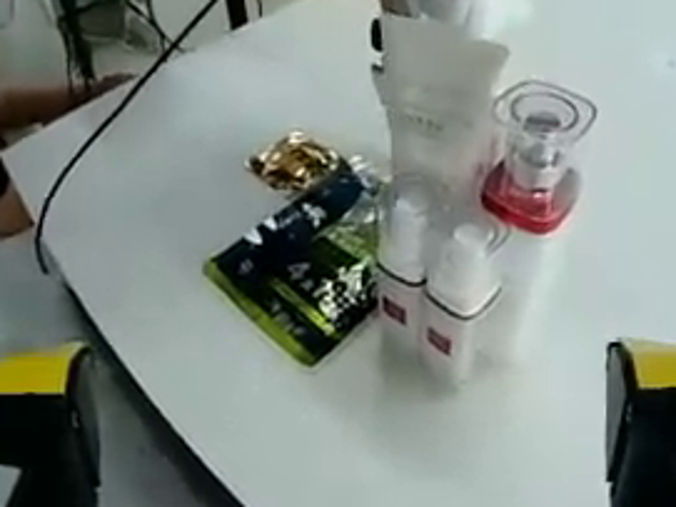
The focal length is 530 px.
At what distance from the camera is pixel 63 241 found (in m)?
0.40

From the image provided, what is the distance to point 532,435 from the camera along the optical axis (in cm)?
26.6

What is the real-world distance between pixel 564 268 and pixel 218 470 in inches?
9.91

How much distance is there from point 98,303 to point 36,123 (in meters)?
0.60

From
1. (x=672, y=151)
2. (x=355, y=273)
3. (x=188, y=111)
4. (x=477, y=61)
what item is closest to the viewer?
(x=477, y=61)

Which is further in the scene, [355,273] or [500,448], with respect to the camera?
[355,273]

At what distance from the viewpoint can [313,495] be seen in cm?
25.9

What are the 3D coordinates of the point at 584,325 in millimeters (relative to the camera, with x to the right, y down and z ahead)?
(152, 52, 306)

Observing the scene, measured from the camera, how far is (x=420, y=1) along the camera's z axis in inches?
10.61

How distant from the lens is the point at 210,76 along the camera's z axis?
55.2 centimetres

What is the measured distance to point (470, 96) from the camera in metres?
0.20

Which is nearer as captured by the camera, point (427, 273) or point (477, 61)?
point (477, 61)

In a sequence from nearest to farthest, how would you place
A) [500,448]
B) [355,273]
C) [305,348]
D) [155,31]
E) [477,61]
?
[477,61] → [500,448] → [305,348] → [355,273] → [155,31]

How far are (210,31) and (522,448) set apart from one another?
2.19 metres

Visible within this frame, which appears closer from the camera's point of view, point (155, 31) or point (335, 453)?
point (335, 453)

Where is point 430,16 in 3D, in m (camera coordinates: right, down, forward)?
(0.052, -0.132, 0.272)

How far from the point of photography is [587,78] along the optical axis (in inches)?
19.12

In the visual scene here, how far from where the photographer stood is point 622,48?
525 mm

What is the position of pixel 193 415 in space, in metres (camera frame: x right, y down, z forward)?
(-0.083, 0.099, 0.295)

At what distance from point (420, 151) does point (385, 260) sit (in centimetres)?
5.5

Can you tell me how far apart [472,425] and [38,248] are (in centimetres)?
36.5

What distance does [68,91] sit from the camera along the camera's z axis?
79.0 cm

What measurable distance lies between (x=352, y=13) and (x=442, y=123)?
1.596 ft
